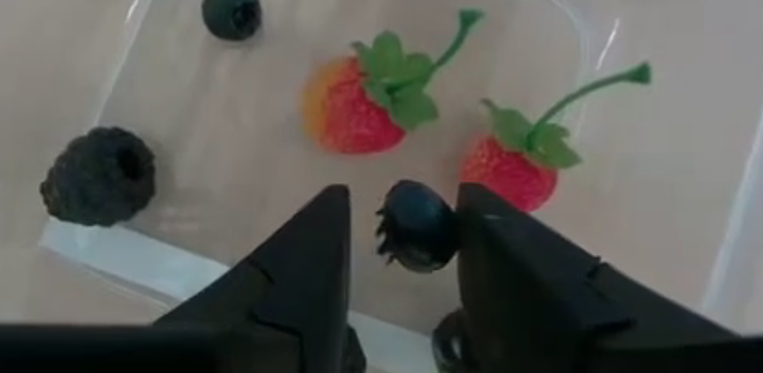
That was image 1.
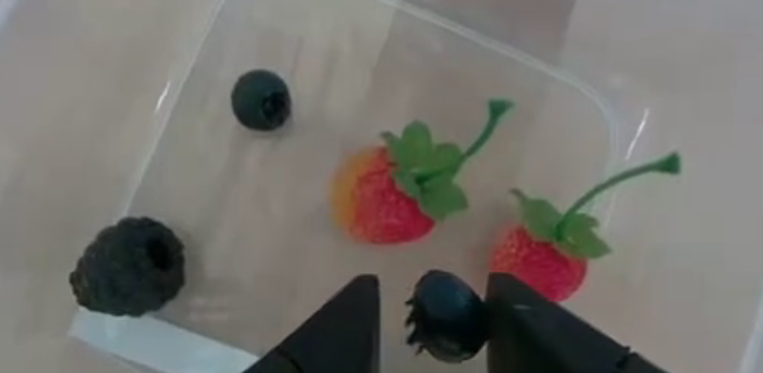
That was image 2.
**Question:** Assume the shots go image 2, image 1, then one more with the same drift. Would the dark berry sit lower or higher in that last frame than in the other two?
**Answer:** Higher

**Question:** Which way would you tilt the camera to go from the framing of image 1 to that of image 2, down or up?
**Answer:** Up

